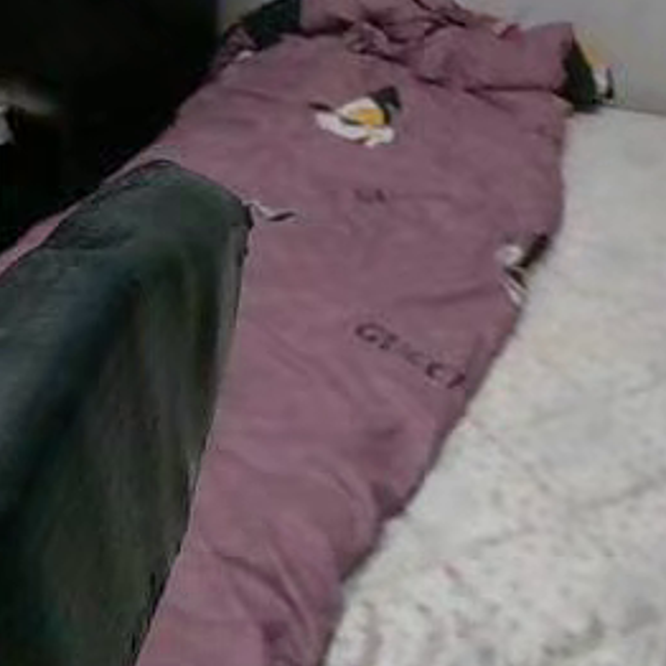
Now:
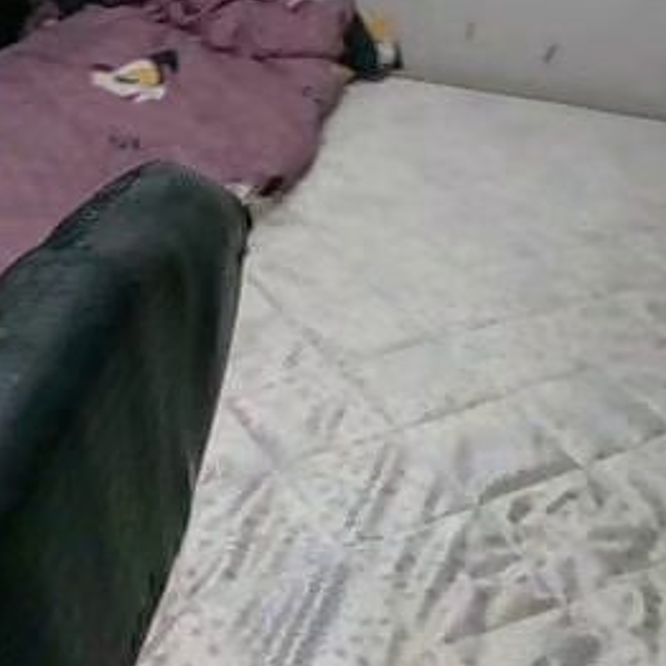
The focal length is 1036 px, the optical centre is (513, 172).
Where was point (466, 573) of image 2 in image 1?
out of view
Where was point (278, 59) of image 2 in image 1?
[495, 92]
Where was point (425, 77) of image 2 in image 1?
[642, 108]
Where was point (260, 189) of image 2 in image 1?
[530, 250]
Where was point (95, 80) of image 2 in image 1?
[319, 122]
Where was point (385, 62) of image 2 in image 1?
[600, 92]
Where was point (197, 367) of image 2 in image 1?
on the gripper
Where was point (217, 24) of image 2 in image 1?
[425, 53]
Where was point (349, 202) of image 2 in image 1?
[618, 260]
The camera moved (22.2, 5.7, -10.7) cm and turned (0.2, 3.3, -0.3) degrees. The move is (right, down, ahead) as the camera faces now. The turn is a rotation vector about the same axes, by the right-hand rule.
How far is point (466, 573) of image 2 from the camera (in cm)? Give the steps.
Match in image 1: out of view, so can't triangulate
Depth ≈ 64.8 cm
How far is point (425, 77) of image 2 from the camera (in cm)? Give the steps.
Match in image 1: (642, 108)
Lens distortion: small
Without the rotation = (642, 108) rotated by (-0.2, -3.3, 0.3) degrees = (582, 112)
Shift in x = 582 - 425 = 157 px
Pixels from centre = 582 - 513 = 69 px
Depth = (focal length × move right - pixels from centre × move ahead) / shift = (1036 × 22.2 - 69 × (-10.7)) / 157 = (22999.2 - (-738.3)) / 157 = 23737.5 / 157 = 151.2 cm
